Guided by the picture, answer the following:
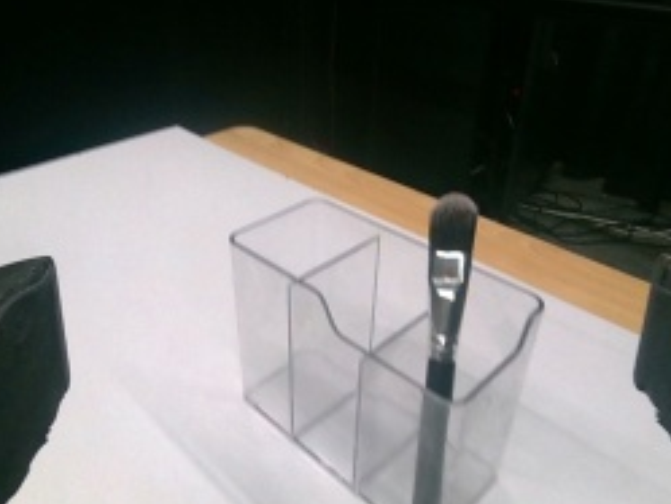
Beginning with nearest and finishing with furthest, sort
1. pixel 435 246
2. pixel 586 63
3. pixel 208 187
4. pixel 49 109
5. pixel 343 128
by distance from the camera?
1. pixel 435 246
2. pixel 208 187
3. pixel 49 109
4. pixel 343 128
5. pixel 586 63

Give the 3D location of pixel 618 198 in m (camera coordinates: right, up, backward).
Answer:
(0.965, 0.186, -2.069)

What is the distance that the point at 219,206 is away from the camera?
519 millimetres

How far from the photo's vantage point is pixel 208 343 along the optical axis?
36.2 centimetres

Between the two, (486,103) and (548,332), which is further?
(486,103)

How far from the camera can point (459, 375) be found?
277mm

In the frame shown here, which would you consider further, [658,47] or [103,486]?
[658,47]

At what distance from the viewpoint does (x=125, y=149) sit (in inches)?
24.67

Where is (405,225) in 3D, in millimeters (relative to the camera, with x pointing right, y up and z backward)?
(62, 24, -533)

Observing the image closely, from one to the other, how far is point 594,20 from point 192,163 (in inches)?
31.54

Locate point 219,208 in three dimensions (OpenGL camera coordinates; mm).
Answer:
(-104, 38, -516)

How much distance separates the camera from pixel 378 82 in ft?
5.75

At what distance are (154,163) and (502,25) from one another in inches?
49.13

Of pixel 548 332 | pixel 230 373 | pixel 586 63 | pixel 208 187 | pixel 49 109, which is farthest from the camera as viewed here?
pixel 586 63

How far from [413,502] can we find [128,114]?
3.496 ft

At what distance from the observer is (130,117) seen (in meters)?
1.14

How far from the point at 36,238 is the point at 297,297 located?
1.044 feet

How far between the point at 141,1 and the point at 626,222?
159.6 cm

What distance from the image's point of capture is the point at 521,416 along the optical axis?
1.052ft

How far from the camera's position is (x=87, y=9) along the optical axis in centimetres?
99.1

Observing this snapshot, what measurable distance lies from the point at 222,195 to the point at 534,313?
367mm

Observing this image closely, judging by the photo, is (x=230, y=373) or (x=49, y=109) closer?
(x=230, y=373)

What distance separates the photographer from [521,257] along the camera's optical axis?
0.49 meters
